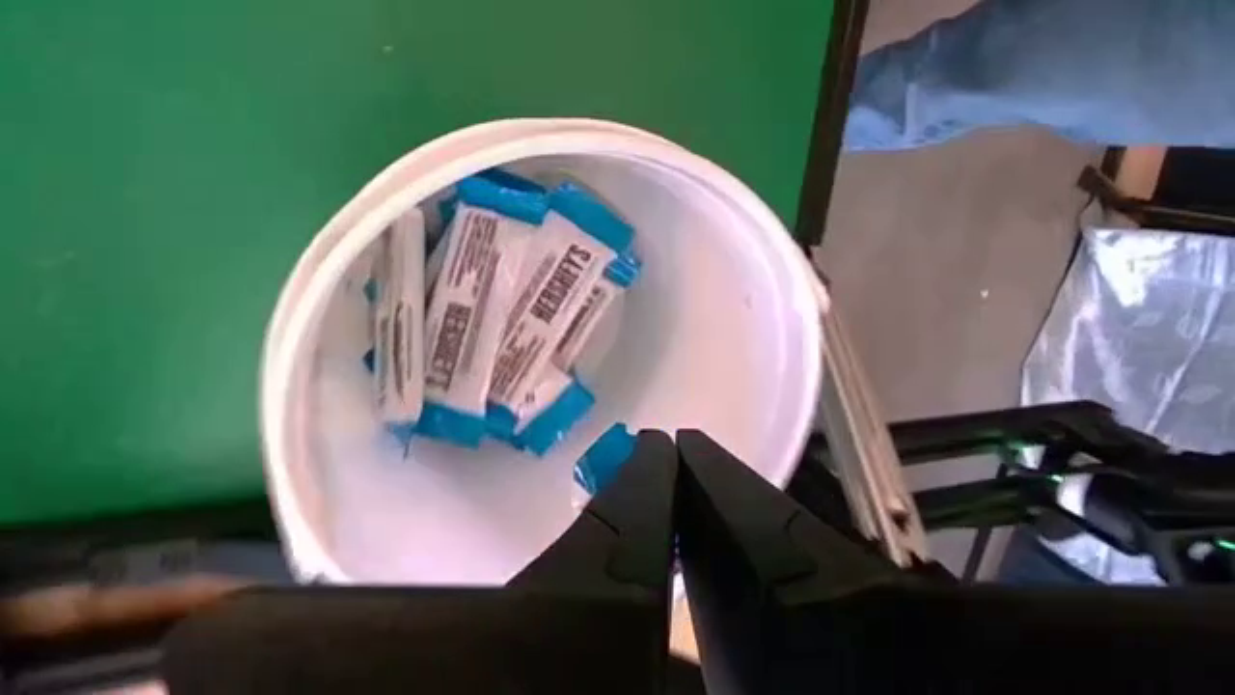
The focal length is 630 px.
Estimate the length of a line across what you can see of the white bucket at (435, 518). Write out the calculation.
Actual size ≈ 14.2 cm
Opposite edges: (264, 431), (796, 247)
Size in pixels = √((796 − 264)² + (431 − 247)²) = 563 px
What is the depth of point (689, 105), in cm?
25.9
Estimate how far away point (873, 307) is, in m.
1.421
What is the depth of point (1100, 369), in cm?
165.4
